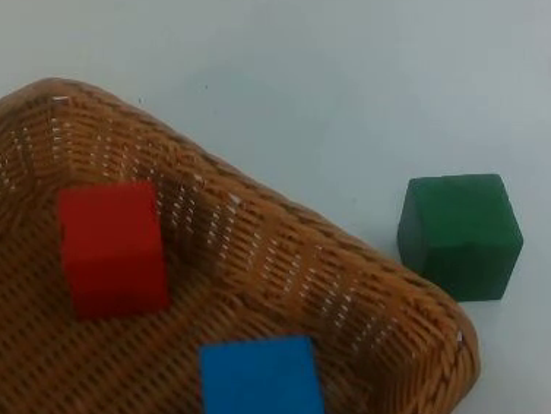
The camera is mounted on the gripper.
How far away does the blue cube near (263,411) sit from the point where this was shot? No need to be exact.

The blue cube near (263,411) sits about 37 centimetres away.

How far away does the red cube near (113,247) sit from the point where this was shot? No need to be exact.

The red cube near (113,247) sits about 43 centimetres away.

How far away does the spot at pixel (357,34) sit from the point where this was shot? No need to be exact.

The spot at pixel (357,34) sits about 65 centimetres away.

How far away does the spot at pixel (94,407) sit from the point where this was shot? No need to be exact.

The spot at pixel (94,407) sits about 43 centimetres away.

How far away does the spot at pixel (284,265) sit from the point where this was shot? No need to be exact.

The spot at pixel (284,265) sits about 46 centimetres away.

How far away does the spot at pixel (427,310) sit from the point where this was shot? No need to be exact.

The spot at pixel (427,310) sits about 41 centimetres away.

